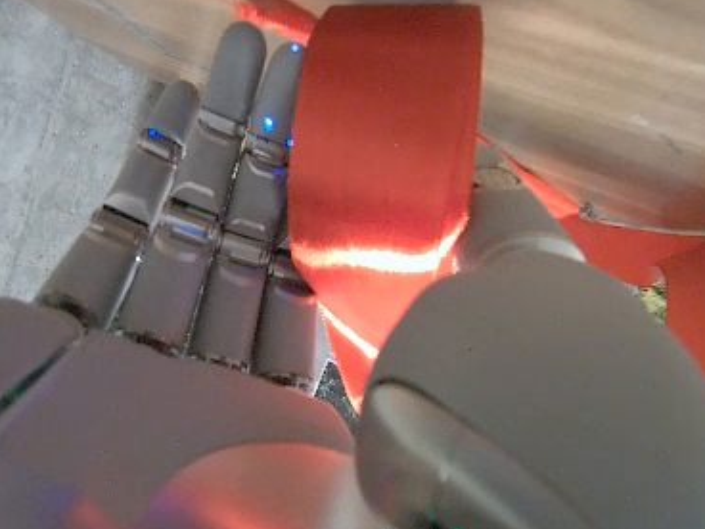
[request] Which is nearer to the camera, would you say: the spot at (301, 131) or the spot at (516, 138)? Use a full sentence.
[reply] Of the spot at (301, 131) and the spot at (516, 138), the lower depth value goes to the spot at (301, 131).
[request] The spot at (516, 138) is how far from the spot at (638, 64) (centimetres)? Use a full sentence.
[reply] Measured in 3D, the distance from the spot at (638, 64) to the spot at (516, 138) is 12.1 cm.
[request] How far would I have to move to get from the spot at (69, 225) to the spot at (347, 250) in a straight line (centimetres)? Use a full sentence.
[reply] The distance separating the spot at (69, 225) and the spot at (347, 250) is roughly 74.0 cm.
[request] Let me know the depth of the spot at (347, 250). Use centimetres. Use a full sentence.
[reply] Along the camera's viewing axis, the spot at (347, 250) is 10.4 cm out.
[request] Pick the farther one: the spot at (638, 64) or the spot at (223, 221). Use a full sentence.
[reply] Checking the spot at (638, 64) against the spot at (223, 221), the farther from the camera turns out to be the spot at (638, 64).
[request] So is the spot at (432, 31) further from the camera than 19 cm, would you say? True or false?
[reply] False
